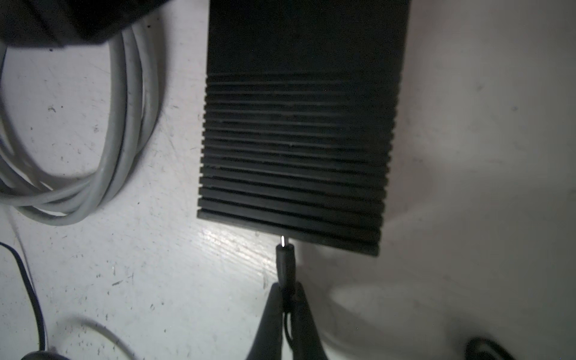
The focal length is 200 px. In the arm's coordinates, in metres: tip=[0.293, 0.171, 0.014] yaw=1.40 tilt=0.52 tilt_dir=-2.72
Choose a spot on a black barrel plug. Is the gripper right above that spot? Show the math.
Black barrel plug: pixel (285, 259)
Where the gripper would land: (287, 287)
Offset right in the image ≈ 0.004 m
Offset up in the image ≈ 0.020 m
Image right, in the arm's axes = (cos(yaw), sin(yaw)) = (cos(1.40), sin(1.40)) = (0.170, 0.985)
Image up, in the arm's axes = (-sin(yaw), cos(yaw)) = (-0.985, 0.170)
Move = offset right * image right + offset up * image up = 0.004 * (0.170, 0.985) + 0.020 * (-0.985, 0.170) = (-0.019, 0.007) m
New position = tip + move = (0.293, 0.171) + (-0.019, 0.007) = (0.274, 0.178) m
Distance to move = sqrt((-0.019)^2 + 0.007^2) = 0.02025 m
Lined up (within 0.02 m)? 0.02025 >= 0.02, so no
